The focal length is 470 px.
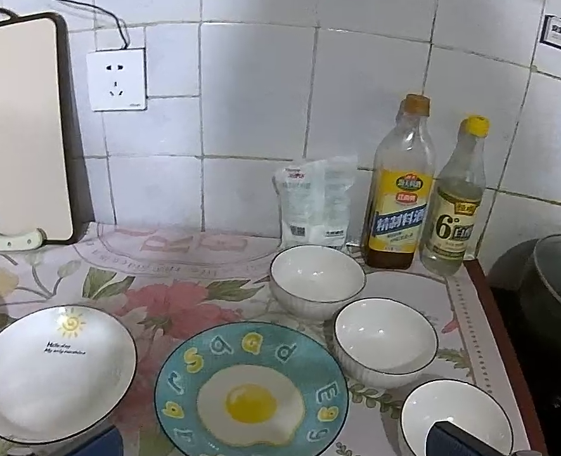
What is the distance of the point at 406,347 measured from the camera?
0.536 m

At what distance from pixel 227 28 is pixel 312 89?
0.144 meters

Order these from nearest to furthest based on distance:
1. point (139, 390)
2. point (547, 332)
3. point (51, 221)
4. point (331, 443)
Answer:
point (331, 443) < point (139, 390) < point (547, 332) < point (51, 221)

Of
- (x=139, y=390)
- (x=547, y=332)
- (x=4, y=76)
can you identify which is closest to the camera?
(x=139, y=390)

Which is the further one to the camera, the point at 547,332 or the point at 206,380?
the point at 547,332

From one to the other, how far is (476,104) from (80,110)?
0.578 m

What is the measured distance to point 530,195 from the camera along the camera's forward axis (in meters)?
0.696

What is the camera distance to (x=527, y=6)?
0.544 meters

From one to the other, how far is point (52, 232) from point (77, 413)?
0.358m

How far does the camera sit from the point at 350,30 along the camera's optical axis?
1.947 feet

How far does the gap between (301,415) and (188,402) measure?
12.2 centimetres

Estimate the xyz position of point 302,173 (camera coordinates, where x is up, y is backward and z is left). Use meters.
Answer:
(0.079, -0.681, -0.031)

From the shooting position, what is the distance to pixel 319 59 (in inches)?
24.37

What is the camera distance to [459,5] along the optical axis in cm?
55.9

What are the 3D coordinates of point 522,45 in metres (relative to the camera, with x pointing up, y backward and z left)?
(0.273, -0.576, -0.336)

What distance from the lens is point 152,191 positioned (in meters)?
0.739

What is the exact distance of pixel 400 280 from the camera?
693 millimetres

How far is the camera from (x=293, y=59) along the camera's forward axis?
2.036 feet

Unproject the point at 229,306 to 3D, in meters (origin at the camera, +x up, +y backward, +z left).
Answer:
(-0.103, -0.617, 0.068)

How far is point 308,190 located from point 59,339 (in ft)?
1.303

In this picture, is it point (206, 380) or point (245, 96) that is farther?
point (245, 96)

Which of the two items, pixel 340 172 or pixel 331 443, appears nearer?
pixel 331 443

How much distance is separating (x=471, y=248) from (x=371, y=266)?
19.1cm
